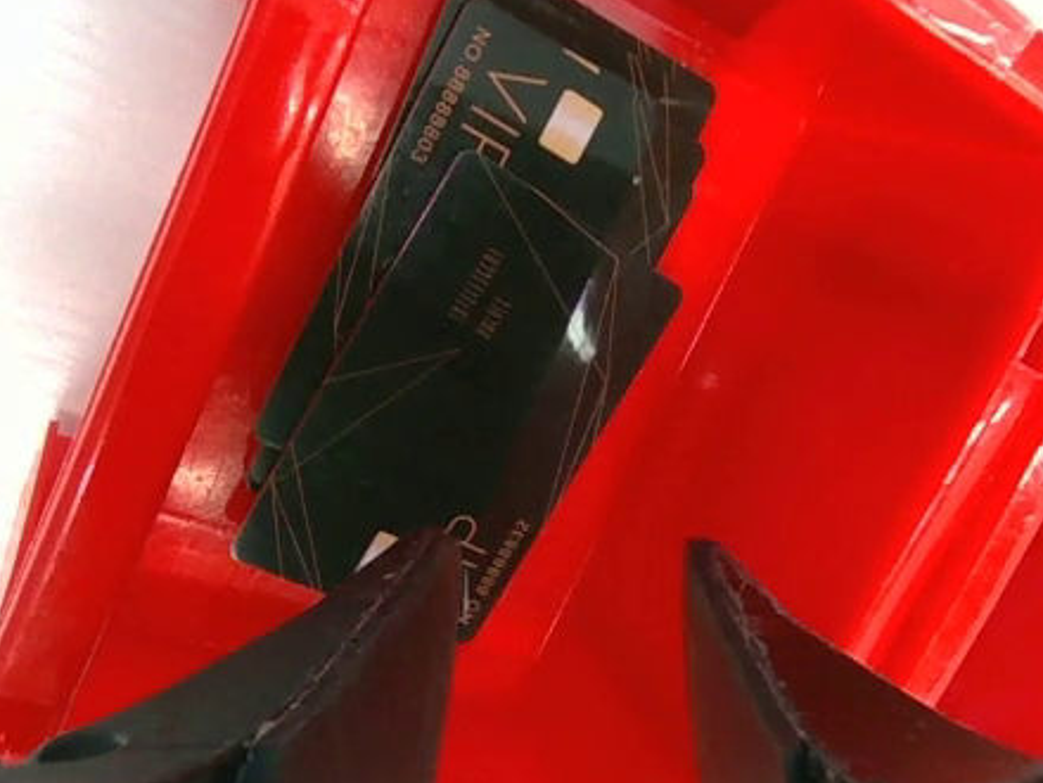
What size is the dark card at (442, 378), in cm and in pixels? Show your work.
Physical size: about 8.4 cm
Edge pixels: (320, 586), (548, 201)
Size in pixels = sqrt((548 - 320)^2 + (586 - 201)^2) = 447 px
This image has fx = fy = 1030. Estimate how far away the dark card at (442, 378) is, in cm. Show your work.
Distance = focal length * physical size / size in pixels = 1030 * 8.4 / 447 = 19.4 cm
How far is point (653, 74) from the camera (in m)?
0.19
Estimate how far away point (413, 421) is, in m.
0.19
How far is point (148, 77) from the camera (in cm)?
16.3
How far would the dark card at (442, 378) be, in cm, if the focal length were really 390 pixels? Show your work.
Distance = focal length * physical size / size in pixels = 390 * 8.4 / 447 = 7.3 cm
